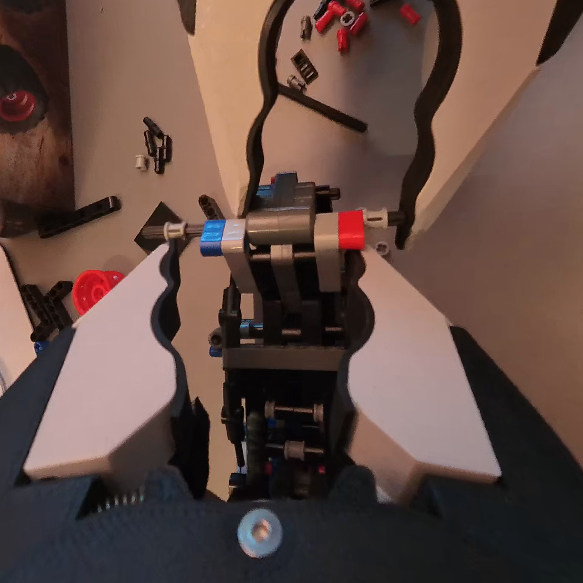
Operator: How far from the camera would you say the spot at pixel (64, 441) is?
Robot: Roughly 62 mm
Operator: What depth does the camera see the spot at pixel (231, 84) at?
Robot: Roughly 99 mm
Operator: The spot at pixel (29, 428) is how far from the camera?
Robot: Roughly 64 mm
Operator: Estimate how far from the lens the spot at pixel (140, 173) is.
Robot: Roughly 230 mm
